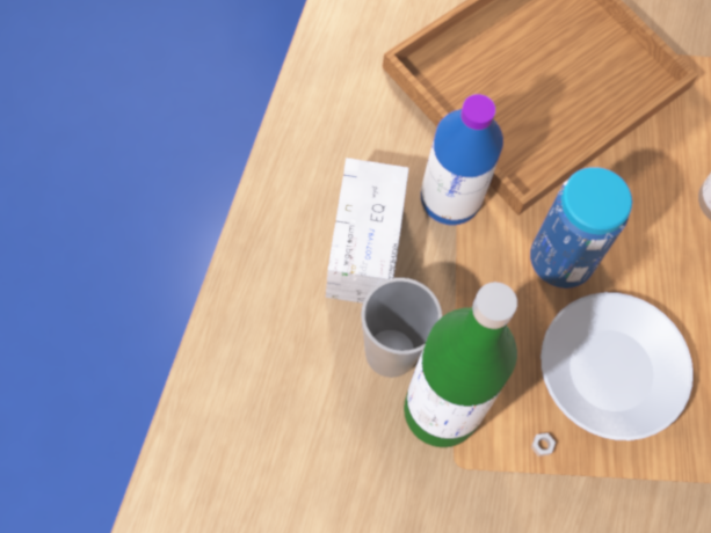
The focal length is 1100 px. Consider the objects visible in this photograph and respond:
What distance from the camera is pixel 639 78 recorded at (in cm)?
123.6

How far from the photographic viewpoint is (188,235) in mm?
1854

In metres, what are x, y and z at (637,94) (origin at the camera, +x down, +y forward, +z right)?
(-0.194, 1.227, 0.318)

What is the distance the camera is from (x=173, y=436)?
105.2 centimetres

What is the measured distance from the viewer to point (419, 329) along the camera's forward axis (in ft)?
3.494

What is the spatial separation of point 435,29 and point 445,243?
0.828 feet

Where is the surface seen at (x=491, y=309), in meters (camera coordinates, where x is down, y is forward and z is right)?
(0.032, 0.796, 0.099)

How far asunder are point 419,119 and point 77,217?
85.0 centimetres

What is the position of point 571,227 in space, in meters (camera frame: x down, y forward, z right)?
(-0.036, 1.016, 0.201)

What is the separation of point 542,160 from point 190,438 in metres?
0.476

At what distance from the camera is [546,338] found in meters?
1.086

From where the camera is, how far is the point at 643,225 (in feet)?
3.830

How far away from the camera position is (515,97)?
3.988 ft

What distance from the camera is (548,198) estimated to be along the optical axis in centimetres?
117.3

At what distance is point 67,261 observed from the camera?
1.824 m
